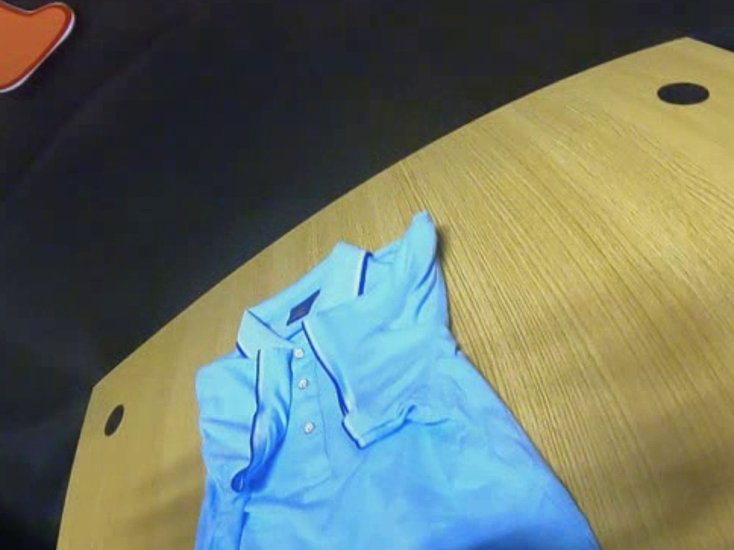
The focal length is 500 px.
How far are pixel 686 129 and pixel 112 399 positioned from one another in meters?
0.810

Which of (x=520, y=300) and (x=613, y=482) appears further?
(x=520, y=300)

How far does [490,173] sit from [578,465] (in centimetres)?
31.5

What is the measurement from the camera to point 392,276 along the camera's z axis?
402mm

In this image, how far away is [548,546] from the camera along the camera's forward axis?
18.4 cm

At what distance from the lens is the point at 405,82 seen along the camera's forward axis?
1.552 feet

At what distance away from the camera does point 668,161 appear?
32.1cm

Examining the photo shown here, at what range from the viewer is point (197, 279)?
2.061 feet

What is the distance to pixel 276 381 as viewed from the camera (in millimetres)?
391

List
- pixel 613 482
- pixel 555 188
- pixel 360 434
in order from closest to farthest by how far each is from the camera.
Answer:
pixel 613 482
pixel 360 434
pixel 555 188

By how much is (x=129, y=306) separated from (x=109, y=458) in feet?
0.791

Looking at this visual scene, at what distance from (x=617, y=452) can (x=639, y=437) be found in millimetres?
14

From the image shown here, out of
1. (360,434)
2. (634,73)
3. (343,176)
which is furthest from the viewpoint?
(343,176)

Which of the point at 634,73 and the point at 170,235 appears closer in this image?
the point at 634,73

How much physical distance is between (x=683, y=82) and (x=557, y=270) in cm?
29.1

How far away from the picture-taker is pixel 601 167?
1.184ft

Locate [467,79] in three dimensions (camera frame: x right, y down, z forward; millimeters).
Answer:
(106, -244, 480)

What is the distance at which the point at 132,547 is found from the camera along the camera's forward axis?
38.2cm

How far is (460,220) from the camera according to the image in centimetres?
41.7

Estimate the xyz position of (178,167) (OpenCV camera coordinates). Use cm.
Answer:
(-19.8, -14.1, 49.0)

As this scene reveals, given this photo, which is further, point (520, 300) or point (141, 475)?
point (141, 475)

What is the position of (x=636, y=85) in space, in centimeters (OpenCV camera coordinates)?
(26.5, -23.7, 40.7)

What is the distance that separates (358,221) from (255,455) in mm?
298
